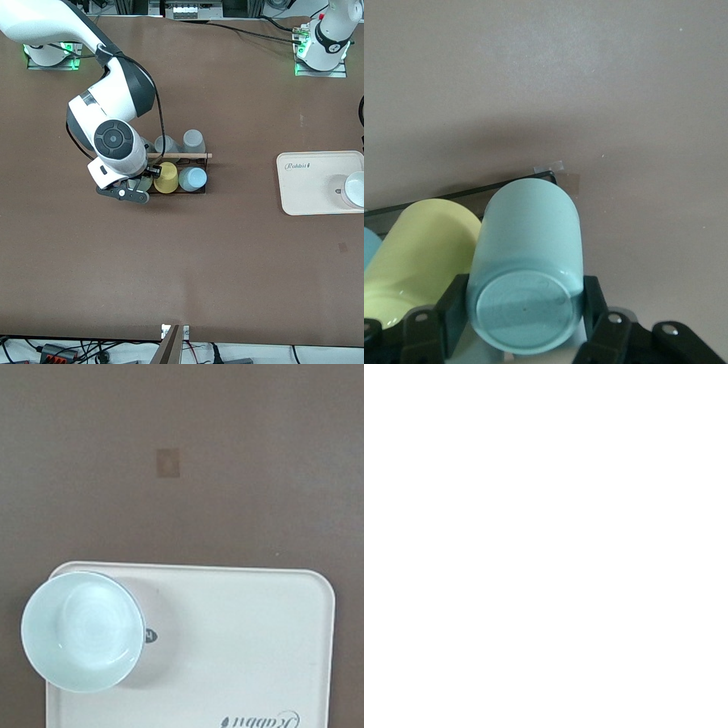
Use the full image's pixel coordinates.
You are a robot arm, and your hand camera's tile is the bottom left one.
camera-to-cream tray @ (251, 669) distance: 55.8 cm
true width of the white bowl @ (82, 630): 12.0 cm
